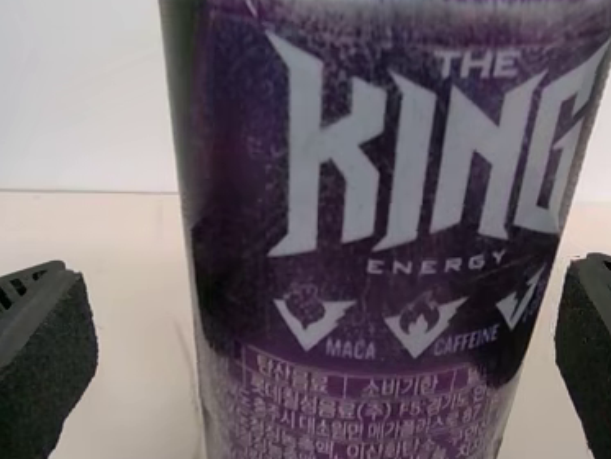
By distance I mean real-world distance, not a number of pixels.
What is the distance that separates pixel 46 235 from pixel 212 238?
0.699 feet

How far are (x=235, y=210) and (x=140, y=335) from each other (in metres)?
0.163

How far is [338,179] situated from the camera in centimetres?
7.0

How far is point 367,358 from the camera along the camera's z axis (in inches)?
3.23

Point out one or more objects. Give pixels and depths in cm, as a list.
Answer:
- can (387, 246): 7.4 cm

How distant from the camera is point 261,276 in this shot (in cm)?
8.0

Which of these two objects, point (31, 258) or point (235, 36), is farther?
point (31, 258)

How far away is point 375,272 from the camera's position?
7.6cm

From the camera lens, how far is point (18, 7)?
10.59 inches

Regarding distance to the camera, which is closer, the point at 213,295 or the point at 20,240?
the point at 213,295

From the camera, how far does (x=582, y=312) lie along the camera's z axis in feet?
0.338

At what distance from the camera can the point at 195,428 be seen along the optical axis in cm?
19.7

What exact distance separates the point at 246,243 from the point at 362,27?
1.19 inches

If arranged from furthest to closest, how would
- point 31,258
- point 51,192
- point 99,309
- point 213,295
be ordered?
point 51,192, point 31,258, point 99,309, point 213,295

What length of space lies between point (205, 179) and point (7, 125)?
0.823ft

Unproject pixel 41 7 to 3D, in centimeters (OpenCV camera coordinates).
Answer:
(-10.7, -9.0, 26.9)

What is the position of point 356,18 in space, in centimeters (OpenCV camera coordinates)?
(0.5, -2.0, 6.2)

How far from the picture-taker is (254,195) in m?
0.075
